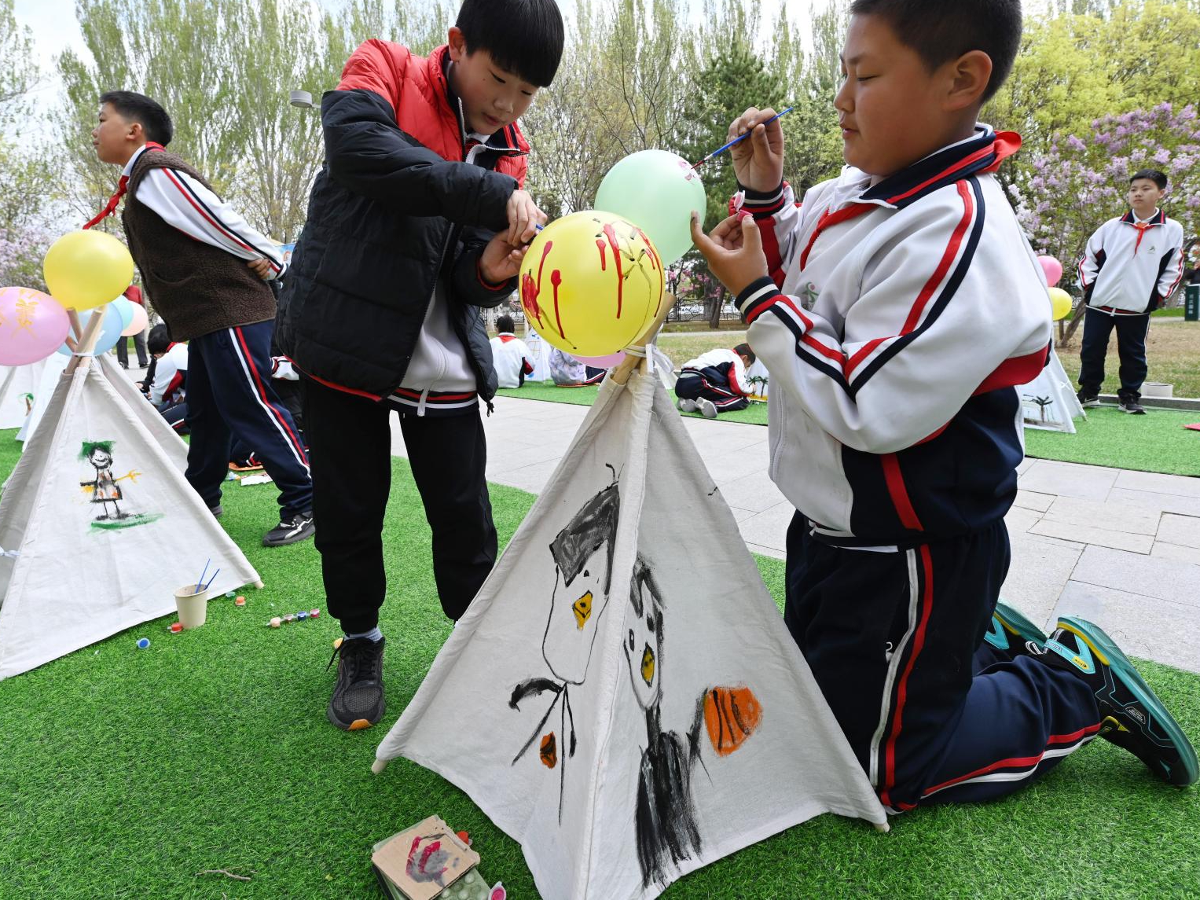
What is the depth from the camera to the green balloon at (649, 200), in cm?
169.7
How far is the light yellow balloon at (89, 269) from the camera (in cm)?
275.0
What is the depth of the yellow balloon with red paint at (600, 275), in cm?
128.3
